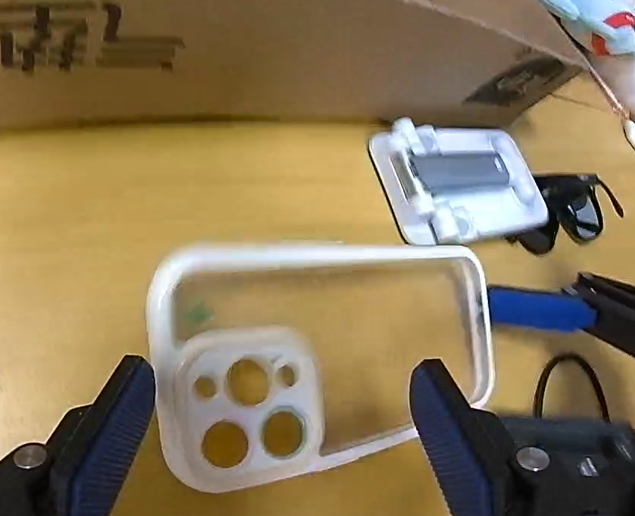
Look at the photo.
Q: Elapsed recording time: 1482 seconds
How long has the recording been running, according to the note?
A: 1482 seconds
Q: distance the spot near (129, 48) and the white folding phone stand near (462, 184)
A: 0.169 metres.
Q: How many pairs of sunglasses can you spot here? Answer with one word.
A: One
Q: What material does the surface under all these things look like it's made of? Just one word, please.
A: Wood
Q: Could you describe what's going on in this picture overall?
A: A clear phone case with a white frame lies on a light wooden surface between two dark gripper fingers. Behind it are a white folding stand, a pair of black sunglasses and a cardboard box with dark printing. On the right there is a blue and black object, along with a black cable, and part of a light blue plush-looking item shows in the top corner.
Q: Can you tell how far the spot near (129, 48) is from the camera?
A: 0.124 metres.
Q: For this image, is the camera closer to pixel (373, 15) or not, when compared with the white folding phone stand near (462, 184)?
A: Yes.
